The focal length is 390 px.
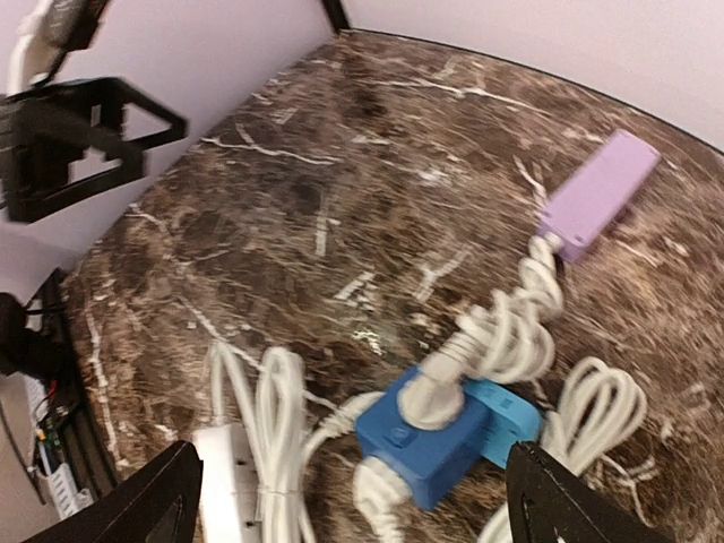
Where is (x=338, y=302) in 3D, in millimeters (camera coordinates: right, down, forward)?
(-11, 27, 350)

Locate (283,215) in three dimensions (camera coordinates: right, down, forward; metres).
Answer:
(-0.076, -0.064, 0.428)

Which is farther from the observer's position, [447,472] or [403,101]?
[403,101]

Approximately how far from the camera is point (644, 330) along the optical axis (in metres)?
0.247

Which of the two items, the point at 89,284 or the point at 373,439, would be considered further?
the point at 89,284

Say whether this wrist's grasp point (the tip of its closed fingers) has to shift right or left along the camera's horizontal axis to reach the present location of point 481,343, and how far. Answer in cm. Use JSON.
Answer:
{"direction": "right", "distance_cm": 7.3}

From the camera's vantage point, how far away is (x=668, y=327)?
0.789 ft

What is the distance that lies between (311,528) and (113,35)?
0.672m

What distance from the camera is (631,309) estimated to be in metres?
0.259

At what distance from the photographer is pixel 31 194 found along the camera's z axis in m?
0.156

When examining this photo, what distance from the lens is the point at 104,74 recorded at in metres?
0.463

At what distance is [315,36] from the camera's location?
67.7cm

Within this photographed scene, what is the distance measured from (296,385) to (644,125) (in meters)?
0.458

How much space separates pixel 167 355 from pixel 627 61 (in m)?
0.637

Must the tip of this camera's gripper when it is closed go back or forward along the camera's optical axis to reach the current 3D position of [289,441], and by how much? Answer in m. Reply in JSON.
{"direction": "forward", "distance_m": 0.148}

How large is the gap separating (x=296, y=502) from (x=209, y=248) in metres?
0.309

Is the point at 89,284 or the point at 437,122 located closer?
the point at 437,122

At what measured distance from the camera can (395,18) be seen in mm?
585

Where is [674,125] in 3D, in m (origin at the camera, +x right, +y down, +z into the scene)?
(0.405, -0.184, 0.343)

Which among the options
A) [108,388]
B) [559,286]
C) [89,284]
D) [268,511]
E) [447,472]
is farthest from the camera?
[89,284]

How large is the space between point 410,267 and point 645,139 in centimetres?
31.2

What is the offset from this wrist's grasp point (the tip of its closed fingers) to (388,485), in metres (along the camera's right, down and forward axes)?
(0.021, 0.069, 0.103)

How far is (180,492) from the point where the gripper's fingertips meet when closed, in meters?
0.045

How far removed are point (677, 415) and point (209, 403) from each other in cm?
40.1

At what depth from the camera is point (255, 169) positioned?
1.615ft

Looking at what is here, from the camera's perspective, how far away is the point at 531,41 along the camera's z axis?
17.01 inches

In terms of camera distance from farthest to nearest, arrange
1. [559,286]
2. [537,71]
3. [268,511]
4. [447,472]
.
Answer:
[537,71] → [559,286] → [268,511] → [447,472]
